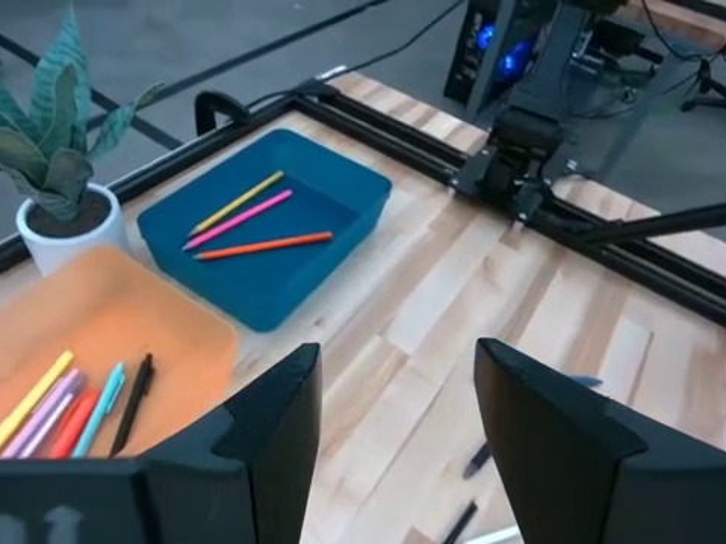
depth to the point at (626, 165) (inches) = 96.9
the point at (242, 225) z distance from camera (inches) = 24.5
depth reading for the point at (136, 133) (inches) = 80.8
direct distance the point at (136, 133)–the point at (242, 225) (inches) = 67.9
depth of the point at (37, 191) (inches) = 17.1
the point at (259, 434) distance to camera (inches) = 2.5
